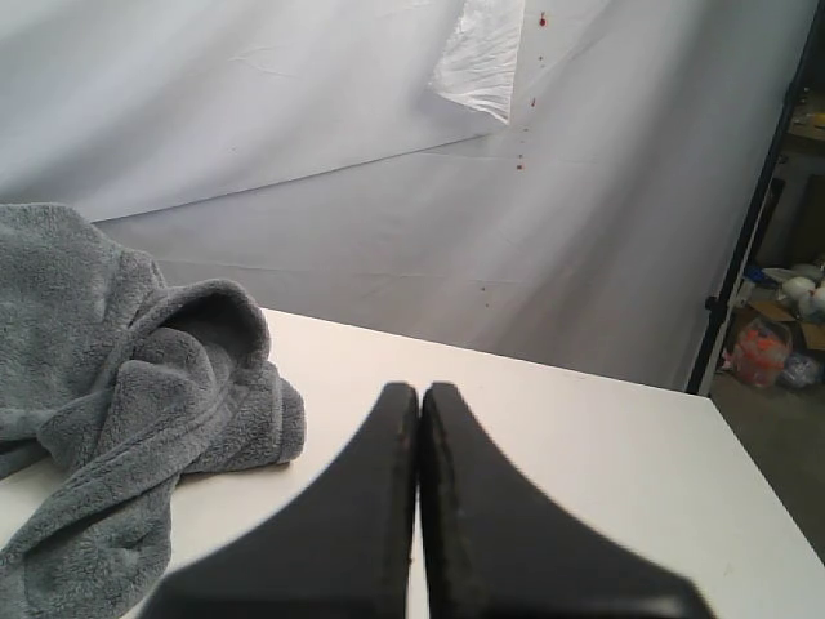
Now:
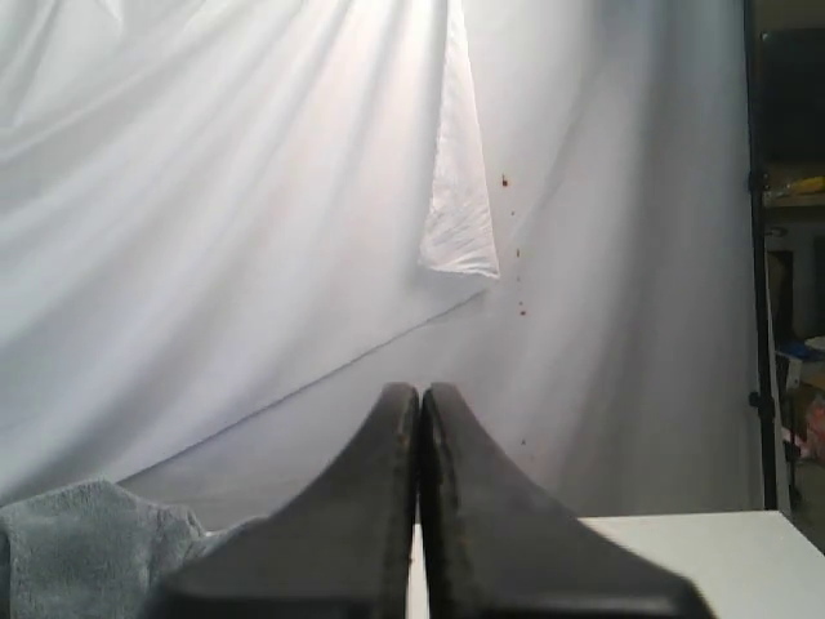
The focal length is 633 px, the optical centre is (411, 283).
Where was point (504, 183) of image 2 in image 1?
[541, 22]
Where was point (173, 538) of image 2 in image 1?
[134, 280]
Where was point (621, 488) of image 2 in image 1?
[559, 352]
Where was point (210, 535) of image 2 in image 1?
[173, 289]
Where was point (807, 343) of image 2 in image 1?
[764, 271]
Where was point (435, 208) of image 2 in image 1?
[461, 28]
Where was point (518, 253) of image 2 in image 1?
[534, 102]
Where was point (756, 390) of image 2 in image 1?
[715, 295]
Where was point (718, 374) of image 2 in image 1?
[684, 273]
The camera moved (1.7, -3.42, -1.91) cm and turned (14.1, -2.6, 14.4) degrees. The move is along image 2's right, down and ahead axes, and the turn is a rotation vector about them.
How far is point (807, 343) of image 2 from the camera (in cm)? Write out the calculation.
In image 1: (764, 271)
Lens distortion: small
With the camera's turn undone = (764, 271) rotated by (-14.1, 2.6, -14.4) degrees = (811, 334)
Disparity in y = 334 − 343 = -9 px, too small to triangulate
Estimated depth ≈ 304.7 cm
